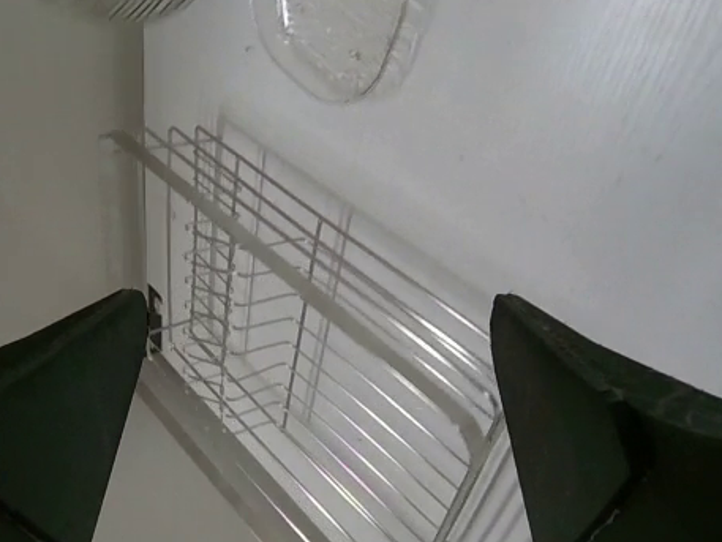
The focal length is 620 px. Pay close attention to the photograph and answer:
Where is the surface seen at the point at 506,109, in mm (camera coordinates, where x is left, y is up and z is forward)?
(-88, 97, 373)

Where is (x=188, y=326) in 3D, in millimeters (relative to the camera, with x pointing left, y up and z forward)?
(218, -69, 782)

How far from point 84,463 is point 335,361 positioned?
1.565 ft

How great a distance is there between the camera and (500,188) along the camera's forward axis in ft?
1.302

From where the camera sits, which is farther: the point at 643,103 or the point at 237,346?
the point at 237,346

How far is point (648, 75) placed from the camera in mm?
312

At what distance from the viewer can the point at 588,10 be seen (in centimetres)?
31.9

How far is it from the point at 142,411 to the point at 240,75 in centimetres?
52.2

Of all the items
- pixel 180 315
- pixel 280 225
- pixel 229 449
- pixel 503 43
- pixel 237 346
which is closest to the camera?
pixel 503 43

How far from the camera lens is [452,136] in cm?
40.7

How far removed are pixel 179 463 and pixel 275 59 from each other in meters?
0.551

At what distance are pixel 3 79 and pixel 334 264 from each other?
0.360 m

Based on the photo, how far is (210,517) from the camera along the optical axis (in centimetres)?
76.4

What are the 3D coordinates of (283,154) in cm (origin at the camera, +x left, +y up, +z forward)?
(6.7, 10.2, 53.3)

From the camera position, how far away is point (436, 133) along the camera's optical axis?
41.4 cm

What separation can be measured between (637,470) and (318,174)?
0.453 metres

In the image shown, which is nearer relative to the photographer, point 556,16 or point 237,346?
point 556,16

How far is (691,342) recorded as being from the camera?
34.9 cm

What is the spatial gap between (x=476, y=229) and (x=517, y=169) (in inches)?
2.16

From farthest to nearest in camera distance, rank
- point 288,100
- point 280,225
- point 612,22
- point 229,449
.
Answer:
1. point 229,449
2. point 280,225
3. point 288,100
4. point 612,22

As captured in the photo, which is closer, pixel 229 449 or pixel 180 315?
pixel 180 315

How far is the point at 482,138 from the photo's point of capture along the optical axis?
39.2 cm

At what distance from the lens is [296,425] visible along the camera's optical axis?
2.254 ft
